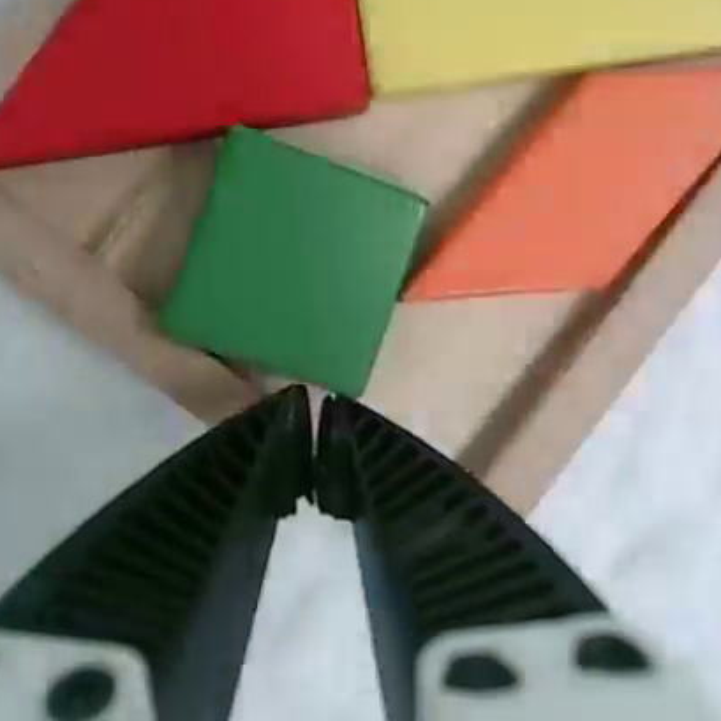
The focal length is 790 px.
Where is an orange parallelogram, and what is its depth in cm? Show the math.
Pixel: (593, 175)
Edge pixels: (538, 130), (653, 229)
Apparent size = sqrt((653 - 538)^2 + (229 - 130)^2) = 152 px
Real size: about 2.6 cm
Depth = focal length * real size / apparent size = 790 * 2.6 / 152 = 13.5 cm
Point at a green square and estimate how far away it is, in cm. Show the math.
Pixel: (295, 261)
Edge pixels: (254, 367), (332, 161)
Apparent size = sqrt((332 - 254)^2 + (367 - 161)^2) = 220 px
Real size: about 3.7 cm
Depth = focal length * real size / apparent size = 790 * 3.7 / 220 = 13.3 cm
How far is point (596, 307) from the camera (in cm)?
13.9
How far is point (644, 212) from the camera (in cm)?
13.4
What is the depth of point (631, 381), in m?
0.145
